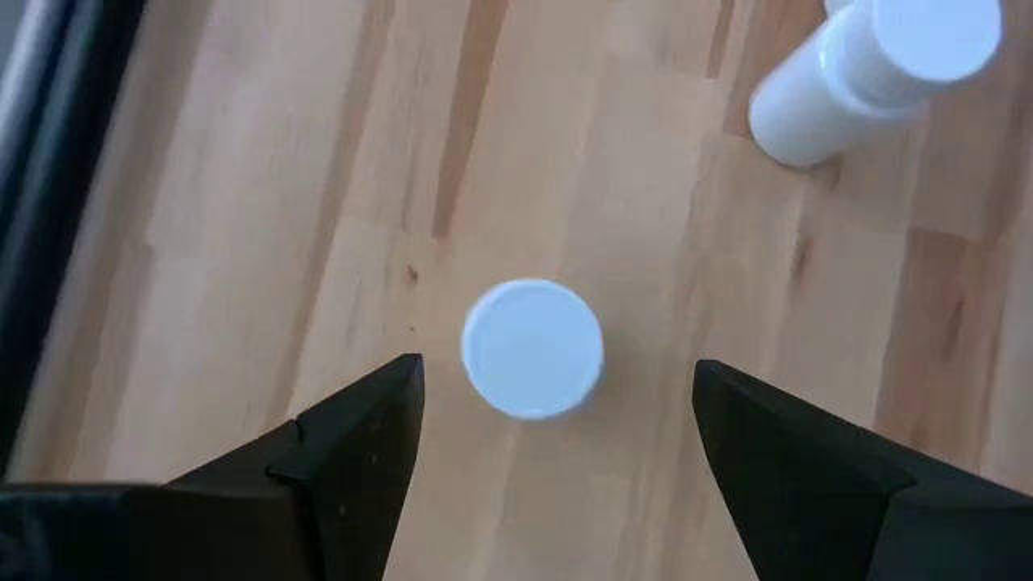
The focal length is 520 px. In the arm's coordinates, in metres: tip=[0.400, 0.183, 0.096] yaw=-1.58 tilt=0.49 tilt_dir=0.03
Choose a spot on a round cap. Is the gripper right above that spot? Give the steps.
Round cap: pixel (533, 333)
Spot straight below the gripper: (563, 383)
Offset right in the picture ≈ -0.007 m
Offset up in the picture ≈ 0.013 m
Picture right, in the arm's axes = (cos(yaw), sin(yaw)) = (cos(-1.58), sin(-1.58)) = (-0.009, -1.000)
Picture up, in the arm's axes = (-sin(yaw), cos(yaw)) = (1.000, -0.009)
Move = offset right * picture right + offset up * picture up = -0.007 * (-0.009, -1.000) + 0.013 * (1.000, -0.009) = (0.013, 0.007) m
New position = tip + move = (0.400, 0.183) + (0.013, 0.007) = (0.413, 0.190) m
Distance to move = sqrt(0.013^2 + 0.007^2) = 0.015 m
Lined up (within 0.02 m)? 0.015 < 0.02, so yes
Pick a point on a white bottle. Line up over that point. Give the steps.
White bottle: pixel (894, 49)
Spot straight below the gripper: (563, 383)
Offset right in the picture ≈ 0.091 m
Offset up in the picture ≈ 0.089 m
Picture right, in the arm's axes = (cos(yaw), sin(yaw)) = (cos(-1.58), sin(-1.58)) = (-0.009, -1.000)
Picture up, in the arm's axes = (-sin(yaw), cos(yaw)) = (1.000, -0.009)
Move = offset right * picture right + offset up * picture up = 0.091 * (-0.009, -1.000) + 0.089 * (1.000, -0.009) = (0.088, -0.092) m
New position = tip + move = (0.400, 0.183) + (0.088, -0.092) = (0.488, 0.091) m
Distance to move = sqrt(0.088^2 + (-0.092)^2) = 0.127 m
Lined up to begin with (within 0.02 m)? 0.127 >= 0.02, so no
